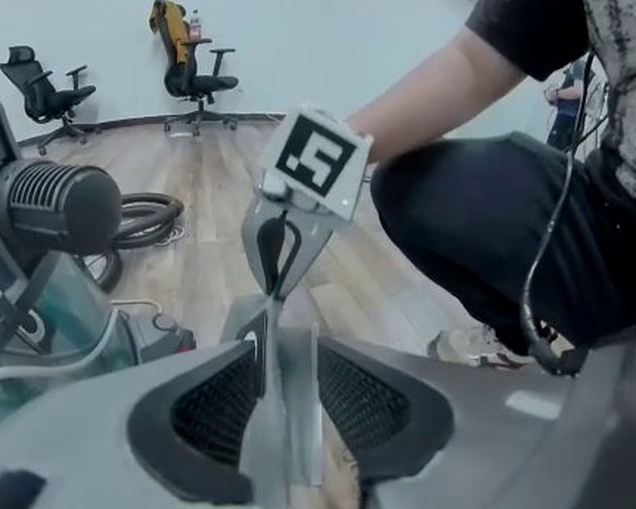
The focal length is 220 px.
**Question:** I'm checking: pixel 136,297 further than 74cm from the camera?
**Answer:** No

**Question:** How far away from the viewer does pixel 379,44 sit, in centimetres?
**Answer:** Approximately 213cm

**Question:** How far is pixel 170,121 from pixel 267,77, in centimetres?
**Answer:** Approximately 115cm

